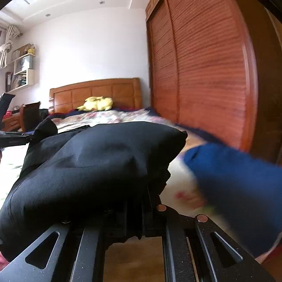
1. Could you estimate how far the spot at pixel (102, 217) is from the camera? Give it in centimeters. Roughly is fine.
Approx. 7 centimeters.
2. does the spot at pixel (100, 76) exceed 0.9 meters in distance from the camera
Yep.
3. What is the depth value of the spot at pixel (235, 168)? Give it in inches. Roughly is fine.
Approx. 9 inches.
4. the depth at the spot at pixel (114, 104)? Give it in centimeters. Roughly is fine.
Approx. 184 centimeters.
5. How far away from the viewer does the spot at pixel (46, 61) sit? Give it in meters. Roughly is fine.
Approx. 1.48 meters.
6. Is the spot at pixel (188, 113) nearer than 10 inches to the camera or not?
Nope.
